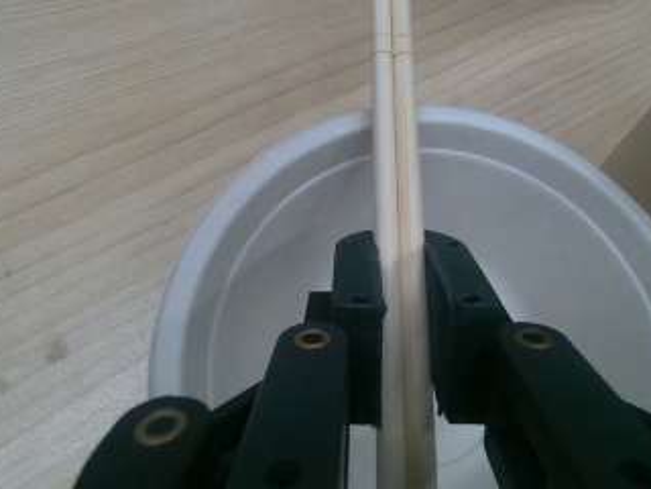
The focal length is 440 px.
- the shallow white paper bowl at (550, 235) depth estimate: 13.5 centimetres
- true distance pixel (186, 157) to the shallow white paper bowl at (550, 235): 12.8 centimetres
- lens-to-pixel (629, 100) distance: 19.4 centimetres
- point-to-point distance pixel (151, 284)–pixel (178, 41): 10.3 centimetres
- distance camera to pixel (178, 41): 18.4 centimetres
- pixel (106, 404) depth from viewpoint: 13.1 centimetres
